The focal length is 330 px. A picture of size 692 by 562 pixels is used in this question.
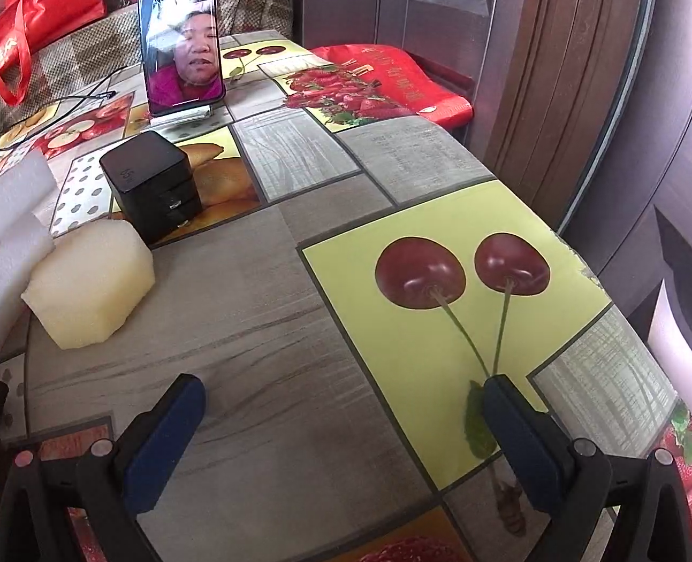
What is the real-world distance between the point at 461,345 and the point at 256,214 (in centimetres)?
11.8

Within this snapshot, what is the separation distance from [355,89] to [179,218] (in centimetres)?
19.8

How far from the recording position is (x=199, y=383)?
102 millimetres

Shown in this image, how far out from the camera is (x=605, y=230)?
318mm

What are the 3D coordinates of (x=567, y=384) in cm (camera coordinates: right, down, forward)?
(8.9, 4.1, 10.6)

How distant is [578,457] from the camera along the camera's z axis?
56mm

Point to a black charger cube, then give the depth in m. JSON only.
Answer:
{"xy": [152, 185], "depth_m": 0.135}

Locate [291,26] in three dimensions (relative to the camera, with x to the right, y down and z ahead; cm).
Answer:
(-11.1, -52.6, 52.5)

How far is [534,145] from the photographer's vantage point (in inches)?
10.23

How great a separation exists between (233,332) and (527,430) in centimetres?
10.8

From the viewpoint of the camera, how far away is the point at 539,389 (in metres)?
0.106

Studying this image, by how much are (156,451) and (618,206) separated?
45.7 cm

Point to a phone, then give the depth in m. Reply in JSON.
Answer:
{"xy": [184, 35], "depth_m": 0.200}

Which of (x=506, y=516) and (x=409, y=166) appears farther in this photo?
(x=409, y=166)

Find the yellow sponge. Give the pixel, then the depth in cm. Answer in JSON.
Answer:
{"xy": [90, 289], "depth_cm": 10.4}

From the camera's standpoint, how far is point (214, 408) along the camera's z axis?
4.14 inches

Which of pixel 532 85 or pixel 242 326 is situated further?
pixel 532 85

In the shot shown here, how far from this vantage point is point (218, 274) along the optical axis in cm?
14.2

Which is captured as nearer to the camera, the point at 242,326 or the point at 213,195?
the point at 242,326

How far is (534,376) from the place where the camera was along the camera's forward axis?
11.0 centimetres
